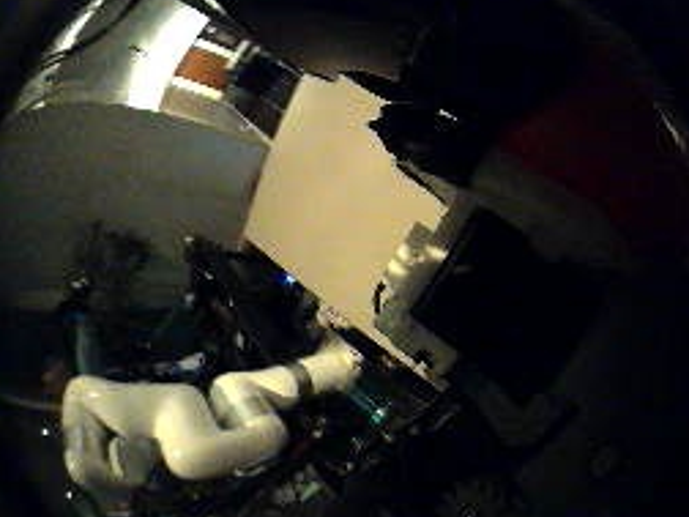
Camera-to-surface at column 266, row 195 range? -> 30.6 inches
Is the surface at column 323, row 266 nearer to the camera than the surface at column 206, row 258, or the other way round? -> the surface at column 323, row 266
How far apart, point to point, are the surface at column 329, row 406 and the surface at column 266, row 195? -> 30.3 inches
